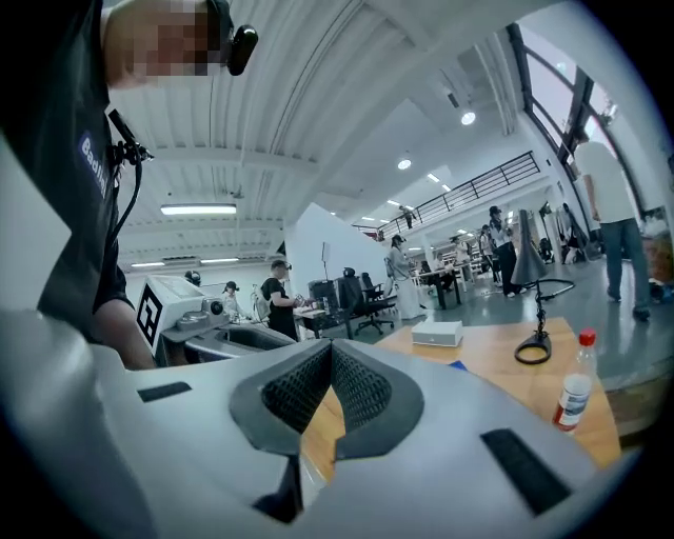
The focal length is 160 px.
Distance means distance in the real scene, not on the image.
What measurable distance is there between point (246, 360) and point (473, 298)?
12.377 ft

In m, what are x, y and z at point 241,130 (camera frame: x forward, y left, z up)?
(1.250, 1.014, 1.454)

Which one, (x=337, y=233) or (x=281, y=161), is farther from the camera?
(x=337, y=233)

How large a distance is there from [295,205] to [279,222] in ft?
3.195

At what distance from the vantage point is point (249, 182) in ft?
6.990

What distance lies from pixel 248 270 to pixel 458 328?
4.922m

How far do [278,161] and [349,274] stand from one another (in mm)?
2177

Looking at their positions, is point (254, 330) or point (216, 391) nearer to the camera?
point (216, 391)

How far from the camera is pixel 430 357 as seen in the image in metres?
0.597

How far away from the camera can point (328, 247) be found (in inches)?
130.69

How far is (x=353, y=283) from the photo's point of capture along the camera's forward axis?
9.603 ft

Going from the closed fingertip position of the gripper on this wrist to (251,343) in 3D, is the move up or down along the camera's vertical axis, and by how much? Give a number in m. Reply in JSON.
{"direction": "down", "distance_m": 0.048}

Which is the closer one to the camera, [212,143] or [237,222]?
[212,143]

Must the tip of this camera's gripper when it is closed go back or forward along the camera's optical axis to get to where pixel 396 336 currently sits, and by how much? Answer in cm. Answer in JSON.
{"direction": "forward", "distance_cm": 84.9}

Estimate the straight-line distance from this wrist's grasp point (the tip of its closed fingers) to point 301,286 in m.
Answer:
3.511

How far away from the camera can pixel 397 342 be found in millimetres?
859

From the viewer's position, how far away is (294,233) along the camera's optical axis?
352.2 centimetres

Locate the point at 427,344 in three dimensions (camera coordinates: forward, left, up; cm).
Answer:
(72.0, -47.9, -42.0)

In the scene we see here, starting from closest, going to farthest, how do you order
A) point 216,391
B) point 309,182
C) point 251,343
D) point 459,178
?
point 216,391 < point 251,343 < point 309,182 < point 459,178

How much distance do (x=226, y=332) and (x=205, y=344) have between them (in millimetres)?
56

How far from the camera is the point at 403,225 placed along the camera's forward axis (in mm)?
5140

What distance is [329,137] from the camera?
1649 millimetres

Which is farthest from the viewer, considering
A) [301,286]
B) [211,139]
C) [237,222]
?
[301,286]

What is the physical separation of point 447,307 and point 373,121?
10.207ft

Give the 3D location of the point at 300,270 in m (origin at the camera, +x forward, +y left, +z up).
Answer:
(3.532, 0.797, -0.113)

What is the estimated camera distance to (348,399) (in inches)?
3.03

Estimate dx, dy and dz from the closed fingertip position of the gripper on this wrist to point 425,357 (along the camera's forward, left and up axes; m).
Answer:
(0.504, -0.418, -0.369)
